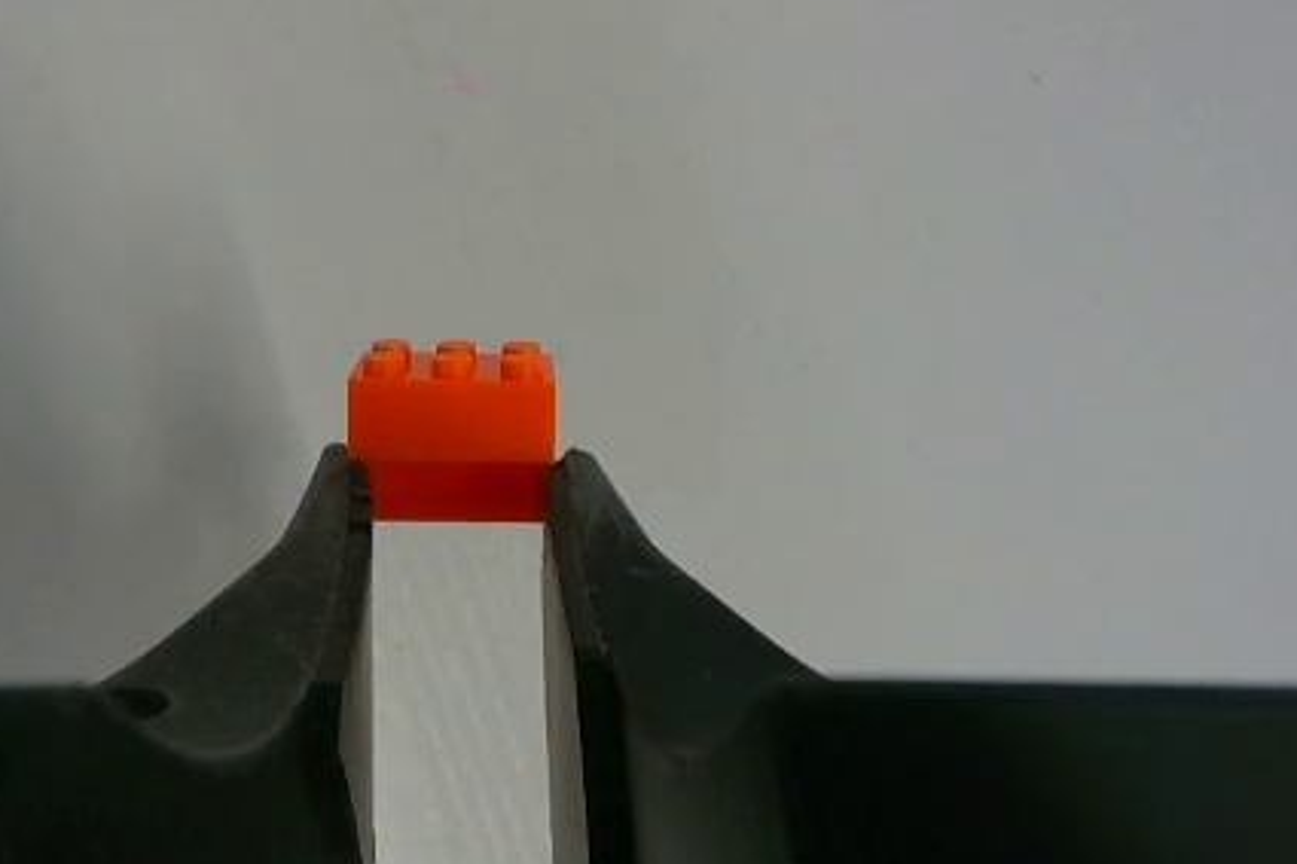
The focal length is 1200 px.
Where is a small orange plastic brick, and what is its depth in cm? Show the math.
Pixel: (450, 425)
Endpoints: (349, 430), (553, 430)
Size in the image = 553 - 349 = 204 px
Physical size ≈ 2.4 cm
Distance = focal length × physical size / size in the image = 1200 × 2.4 / 204 = 14.1 cm
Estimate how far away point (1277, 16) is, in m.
0.40
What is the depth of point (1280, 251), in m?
0.38
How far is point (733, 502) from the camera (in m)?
0.29
